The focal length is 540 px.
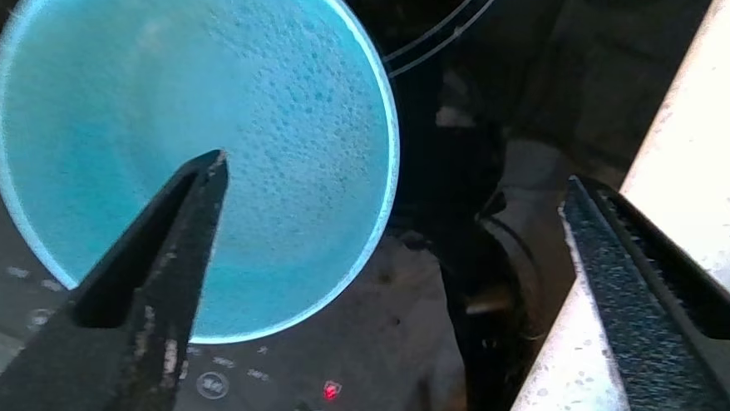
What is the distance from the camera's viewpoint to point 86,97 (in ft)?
0.544

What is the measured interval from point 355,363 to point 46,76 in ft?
0.481

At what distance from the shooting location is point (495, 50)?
17.7 cm

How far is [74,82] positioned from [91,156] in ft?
0.080

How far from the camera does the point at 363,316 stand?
20.8 cm

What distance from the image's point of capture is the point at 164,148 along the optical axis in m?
0.184

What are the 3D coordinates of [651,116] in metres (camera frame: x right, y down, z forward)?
(0.095, -0.030, 0.182)

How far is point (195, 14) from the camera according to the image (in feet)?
0.544

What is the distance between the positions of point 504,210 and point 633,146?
0.156 ft

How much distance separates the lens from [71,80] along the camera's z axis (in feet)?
0.522

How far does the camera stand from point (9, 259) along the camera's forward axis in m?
0.210

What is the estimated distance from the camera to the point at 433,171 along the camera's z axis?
19.1 centimetres

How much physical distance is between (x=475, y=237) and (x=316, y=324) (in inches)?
2.72

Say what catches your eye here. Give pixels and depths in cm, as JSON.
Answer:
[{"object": "black hob", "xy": [475, 17], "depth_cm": 17.4}, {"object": "teal bowl", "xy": [189, 129], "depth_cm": 18.4}]

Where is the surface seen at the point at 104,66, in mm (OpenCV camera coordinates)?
(-82, -44, 166)

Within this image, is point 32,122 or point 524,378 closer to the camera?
point 32,122

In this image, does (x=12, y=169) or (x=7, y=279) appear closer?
(x=12, y=169)
